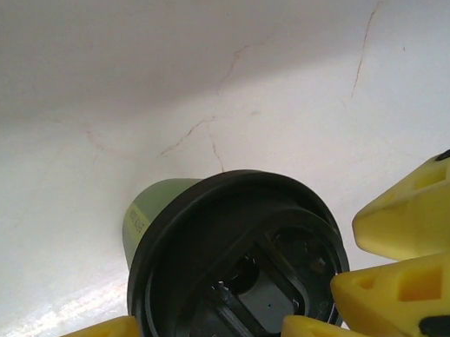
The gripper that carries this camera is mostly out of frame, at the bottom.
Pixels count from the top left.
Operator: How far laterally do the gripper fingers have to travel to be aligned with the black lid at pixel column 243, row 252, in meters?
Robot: 0.010m right
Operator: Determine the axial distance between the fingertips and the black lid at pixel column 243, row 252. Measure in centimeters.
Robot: 1.8cm
